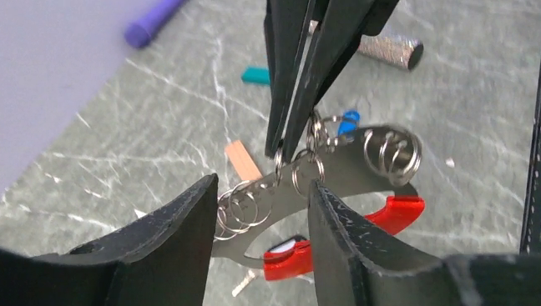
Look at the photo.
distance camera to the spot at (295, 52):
140 mm
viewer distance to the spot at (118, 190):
521 mm
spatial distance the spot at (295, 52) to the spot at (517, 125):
369 mm
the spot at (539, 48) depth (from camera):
448 mm
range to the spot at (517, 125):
395 mm
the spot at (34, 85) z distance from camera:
608 mm
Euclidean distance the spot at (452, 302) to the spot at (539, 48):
547 mm
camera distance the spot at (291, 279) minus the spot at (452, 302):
333 mm
